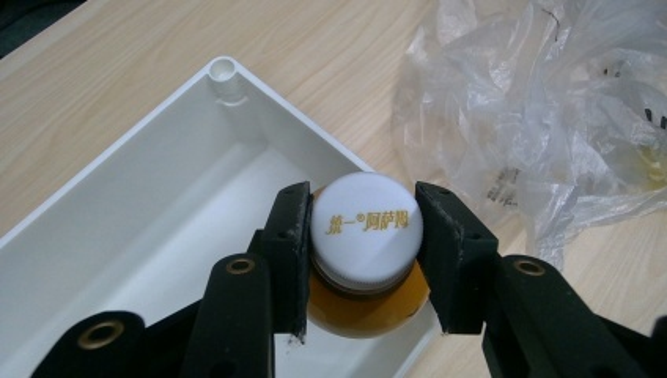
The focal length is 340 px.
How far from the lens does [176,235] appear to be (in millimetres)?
260

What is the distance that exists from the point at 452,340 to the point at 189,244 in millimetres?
201

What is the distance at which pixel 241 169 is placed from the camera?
0.28 metres

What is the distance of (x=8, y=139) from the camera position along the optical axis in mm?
293

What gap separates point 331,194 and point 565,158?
0.19m

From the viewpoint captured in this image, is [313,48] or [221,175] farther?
[313,48]

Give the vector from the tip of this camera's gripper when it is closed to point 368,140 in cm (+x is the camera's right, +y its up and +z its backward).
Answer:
(1.9, 4.7, -16.8)

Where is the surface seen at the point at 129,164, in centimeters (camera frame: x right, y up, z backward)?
(-12.6, 1.5, -21.0)

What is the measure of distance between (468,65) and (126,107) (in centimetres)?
28.3

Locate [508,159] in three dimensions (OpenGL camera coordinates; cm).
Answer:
(10.8, 1.8, -21.0)

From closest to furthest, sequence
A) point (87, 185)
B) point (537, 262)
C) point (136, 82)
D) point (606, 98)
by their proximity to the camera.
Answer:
point (537, 262), point (87, 185), point (606, 98), point (136, 82)

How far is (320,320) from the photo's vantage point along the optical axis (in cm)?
9.7

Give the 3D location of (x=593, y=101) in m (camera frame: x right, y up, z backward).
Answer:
(0.176, 0.059, -0.229)

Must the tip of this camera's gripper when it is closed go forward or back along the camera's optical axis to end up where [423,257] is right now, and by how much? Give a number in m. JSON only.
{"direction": "back", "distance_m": 0.020}

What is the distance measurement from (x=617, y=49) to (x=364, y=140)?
20.1cm

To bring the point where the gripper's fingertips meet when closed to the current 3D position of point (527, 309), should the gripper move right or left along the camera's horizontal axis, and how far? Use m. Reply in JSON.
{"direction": "right", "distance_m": 0.023}

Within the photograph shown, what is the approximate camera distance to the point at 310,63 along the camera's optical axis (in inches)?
12.11

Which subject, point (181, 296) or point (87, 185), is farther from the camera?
point (181, 296)

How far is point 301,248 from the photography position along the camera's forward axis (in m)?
0.08

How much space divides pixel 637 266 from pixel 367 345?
7.98 inches

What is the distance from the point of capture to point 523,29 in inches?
8.57

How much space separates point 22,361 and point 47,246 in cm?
10.0

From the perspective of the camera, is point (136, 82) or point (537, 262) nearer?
point (537, 262)

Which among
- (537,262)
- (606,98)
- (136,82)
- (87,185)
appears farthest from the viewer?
(136,82)

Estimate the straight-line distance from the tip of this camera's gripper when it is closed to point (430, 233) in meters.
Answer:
0.03

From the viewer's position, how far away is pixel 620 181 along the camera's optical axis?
0.700ft

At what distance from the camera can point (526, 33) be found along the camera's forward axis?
0.710ft
